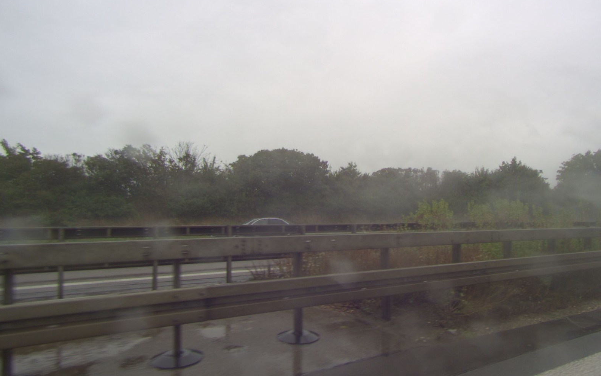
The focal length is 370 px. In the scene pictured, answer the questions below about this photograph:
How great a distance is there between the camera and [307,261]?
707cm

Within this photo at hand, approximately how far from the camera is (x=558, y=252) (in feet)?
20.6

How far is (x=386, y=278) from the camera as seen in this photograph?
4511 mm

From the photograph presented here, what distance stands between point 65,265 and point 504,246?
295 inches

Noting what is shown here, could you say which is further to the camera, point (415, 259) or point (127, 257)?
point (415, 259)

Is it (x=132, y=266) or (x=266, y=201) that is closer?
(x=132, y=266)

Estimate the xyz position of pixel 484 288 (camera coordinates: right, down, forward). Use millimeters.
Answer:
(2883, 1513, 5690)

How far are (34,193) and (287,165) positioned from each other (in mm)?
17854

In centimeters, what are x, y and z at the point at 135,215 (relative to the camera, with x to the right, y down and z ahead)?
(-1128, 184, 2625)

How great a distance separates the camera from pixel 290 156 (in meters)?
33.0

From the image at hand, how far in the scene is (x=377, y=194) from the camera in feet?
119

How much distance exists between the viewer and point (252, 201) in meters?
30.5

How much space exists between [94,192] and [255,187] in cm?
1139

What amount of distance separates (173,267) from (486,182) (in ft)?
156

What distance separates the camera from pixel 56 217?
23238mm

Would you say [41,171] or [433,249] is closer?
[433,249]

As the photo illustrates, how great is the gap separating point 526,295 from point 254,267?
515 centimetres

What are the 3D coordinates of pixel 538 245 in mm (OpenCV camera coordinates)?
(4514, 1043, 6876)

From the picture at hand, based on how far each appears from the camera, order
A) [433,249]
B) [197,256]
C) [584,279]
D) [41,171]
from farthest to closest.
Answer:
[41,171] > [584,279] > [433,249] > [197,256]

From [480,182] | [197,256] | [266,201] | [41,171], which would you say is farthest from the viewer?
[480,182]

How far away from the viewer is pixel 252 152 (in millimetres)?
33774

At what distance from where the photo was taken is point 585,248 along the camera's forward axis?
7.10 m

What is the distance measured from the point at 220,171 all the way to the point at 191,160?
11.0ft
